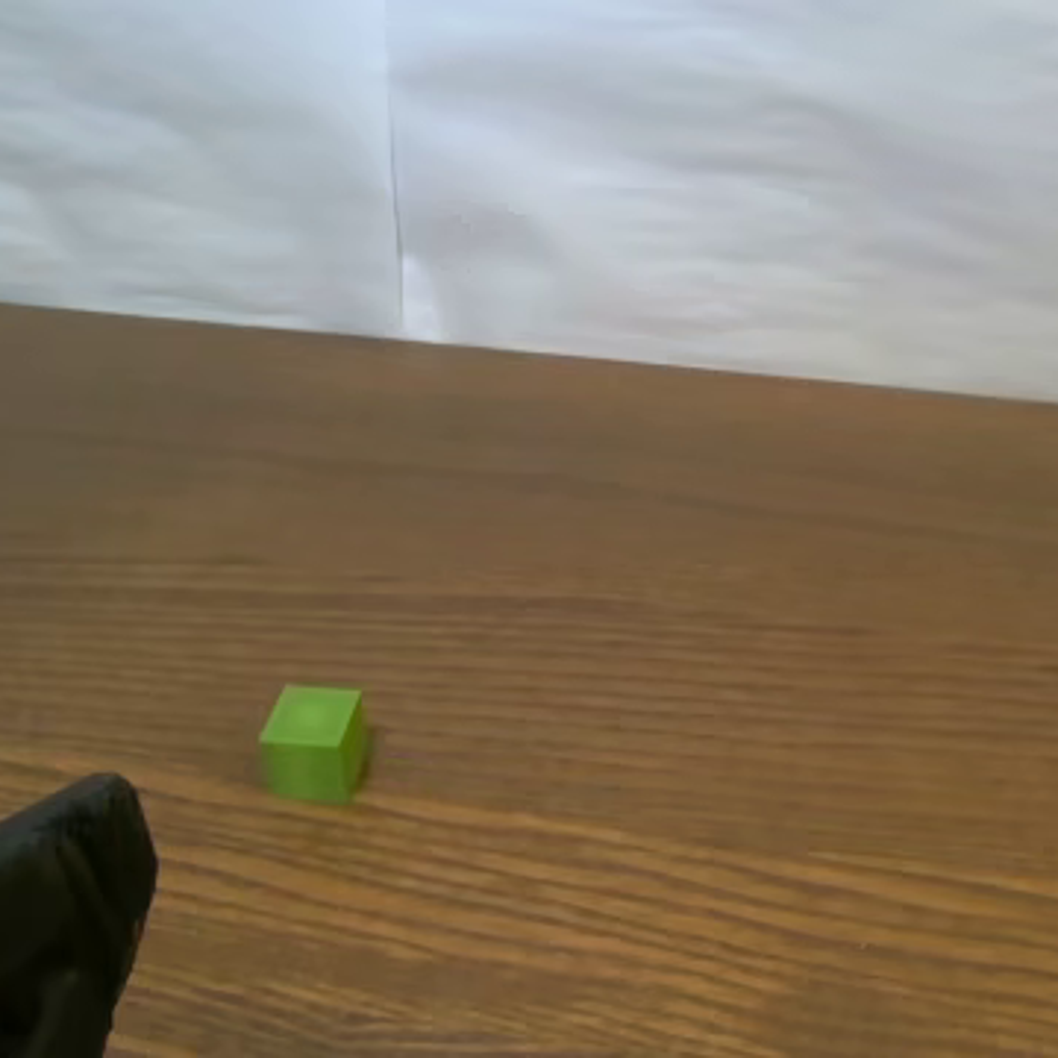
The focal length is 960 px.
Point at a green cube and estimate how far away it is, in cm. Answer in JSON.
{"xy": [315, 745], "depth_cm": 30.5}
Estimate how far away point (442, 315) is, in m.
0.639
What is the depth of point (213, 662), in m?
0.372
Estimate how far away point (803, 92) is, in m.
0.535
